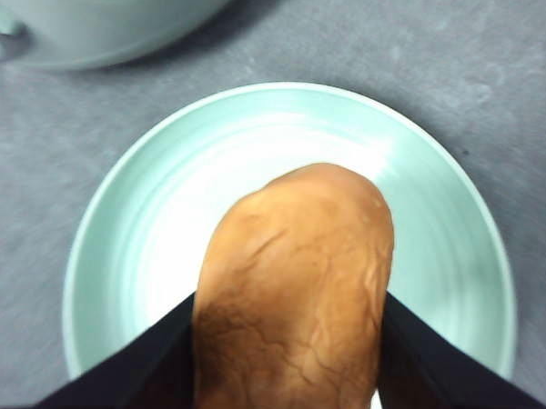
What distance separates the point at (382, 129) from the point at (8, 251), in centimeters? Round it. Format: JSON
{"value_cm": 22}
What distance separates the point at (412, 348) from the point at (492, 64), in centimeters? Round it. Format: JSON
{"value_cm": 18}
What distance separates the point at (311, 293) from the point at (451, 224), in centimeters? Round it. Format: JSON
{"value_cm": 13}
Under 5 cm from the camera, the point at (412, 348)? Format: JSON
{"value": false}
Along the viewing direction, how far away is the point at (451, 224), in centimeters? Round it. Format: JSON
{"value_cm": 19}
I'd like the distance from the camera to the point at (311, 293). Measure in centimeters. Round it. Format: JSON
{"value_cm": 8}
